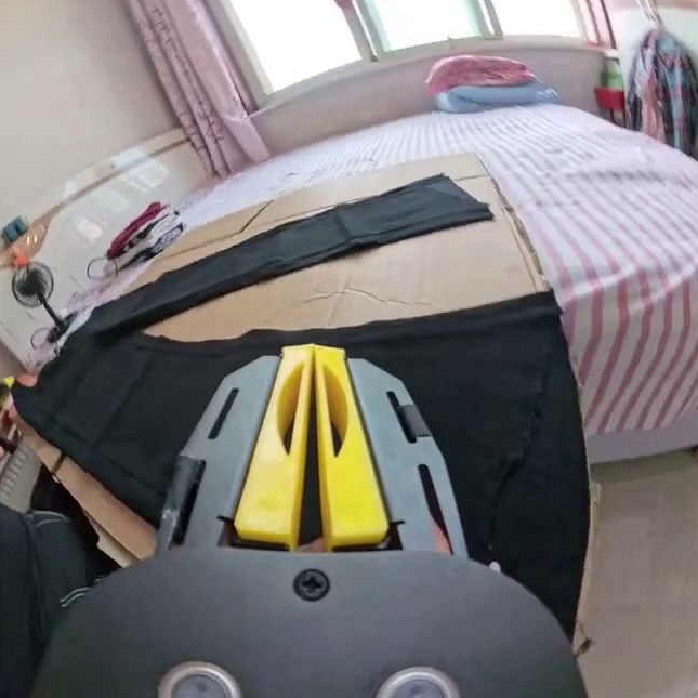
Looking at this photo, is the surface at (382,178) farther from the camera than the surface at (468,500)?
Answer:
Yes.
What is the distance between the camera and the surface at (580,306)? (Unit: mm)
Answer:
It's about 296 mm away.
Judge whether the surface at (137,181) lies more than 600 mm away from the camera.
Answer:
Yes.
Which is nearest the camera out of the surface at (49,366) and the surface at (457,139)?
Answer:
The surface at (49,366).
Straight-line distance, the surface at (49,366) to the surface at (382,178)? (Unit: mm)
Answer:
Around 1109 mm.
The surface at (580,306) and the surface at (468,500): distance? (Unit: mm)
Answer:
Approximately 266 mm.
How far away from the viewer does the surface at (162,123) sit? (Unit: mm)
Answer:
Roughly 1738 mm from the viewpoint.
